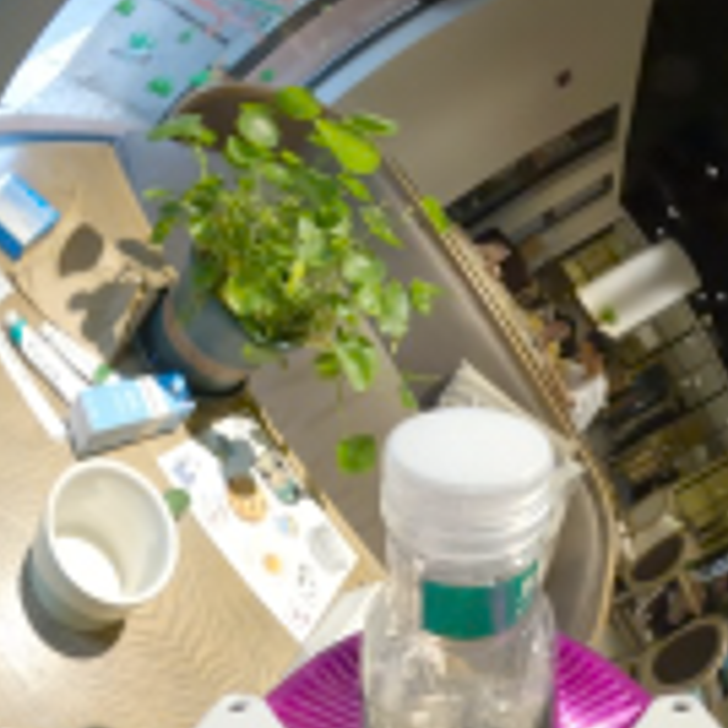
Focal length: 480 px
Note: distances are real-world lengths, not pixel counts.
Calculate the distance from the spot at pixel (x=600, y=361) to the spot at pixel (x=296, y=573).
Roughly 2.54 metres in a straight line.
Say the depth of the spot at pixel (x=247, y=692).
About 0.30 metres.
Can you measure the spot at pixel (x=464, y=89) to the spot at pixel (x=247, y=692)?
It's about 2.30 metres.
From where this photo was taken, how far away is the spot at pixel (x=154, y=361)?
Estimated at 0.44 metres.
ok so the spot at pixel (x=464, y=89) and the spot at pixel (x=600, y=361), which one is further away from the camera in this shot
Probably the spot at pixel (x=600, y=361).
